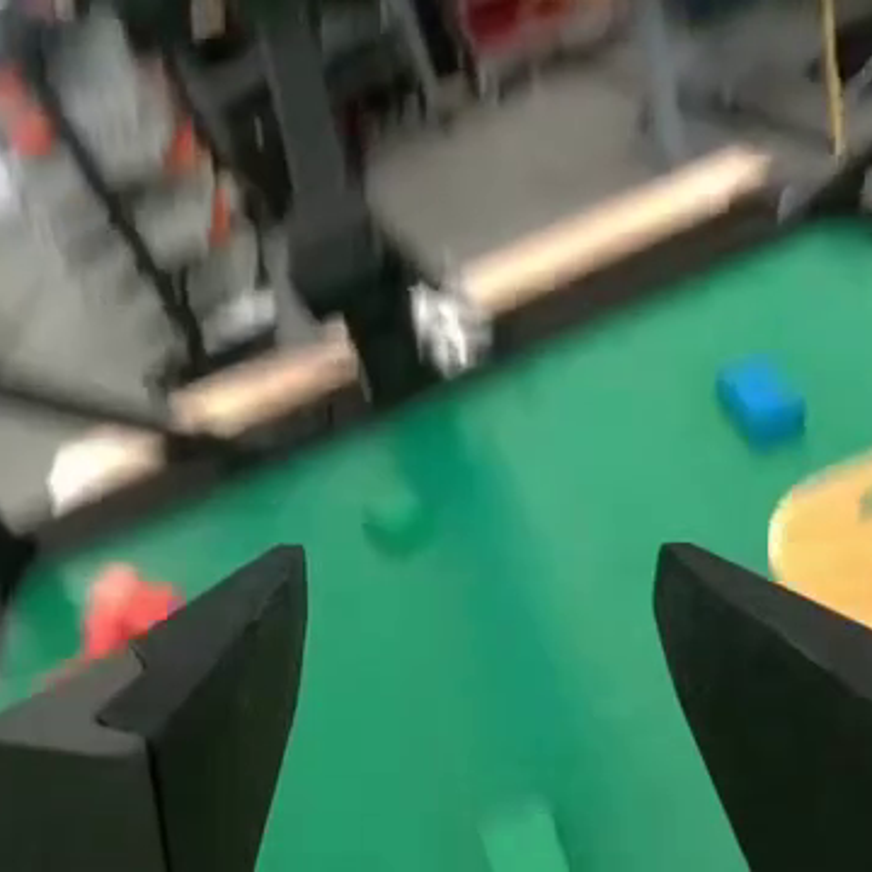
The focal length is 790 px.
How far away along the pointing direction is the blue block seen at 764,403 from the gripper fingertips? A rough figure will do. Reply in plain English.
Something like 34 cm.
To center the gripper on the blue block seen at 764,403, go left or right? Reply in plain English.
I'd say right.
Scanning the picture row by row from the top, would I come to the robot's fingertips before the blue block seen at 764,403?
No.
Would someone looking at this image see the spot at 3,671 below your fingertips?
Yes.
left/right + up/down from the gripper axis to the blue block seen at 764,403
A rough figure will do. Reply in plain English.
It's 20 cm right and 8 cm down in the gripper's frame.
